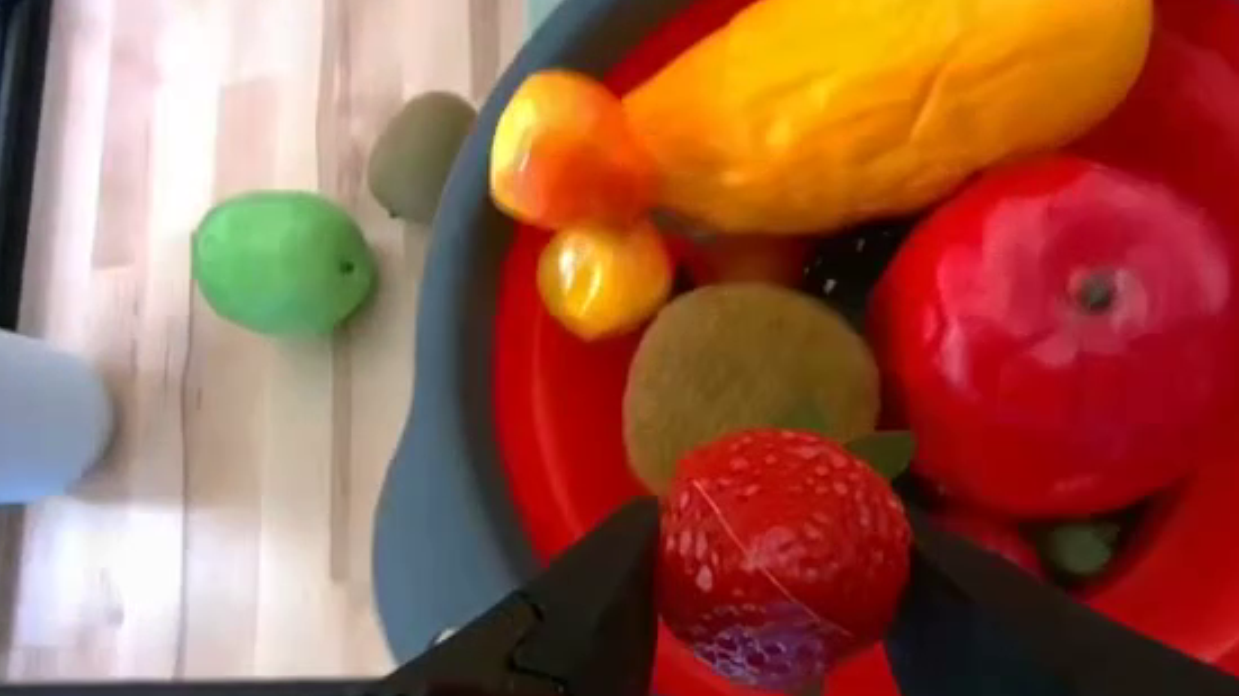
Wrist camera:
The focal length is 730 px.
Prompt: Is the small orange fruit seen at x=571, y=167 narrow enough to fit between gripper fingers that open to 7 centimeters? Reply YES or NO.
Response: YES.

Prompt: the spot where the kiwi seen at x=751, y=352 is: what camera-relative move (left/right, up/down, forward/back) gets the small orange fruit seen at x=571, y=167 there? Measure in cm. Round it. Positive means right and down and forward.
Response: [3, 4, 0]

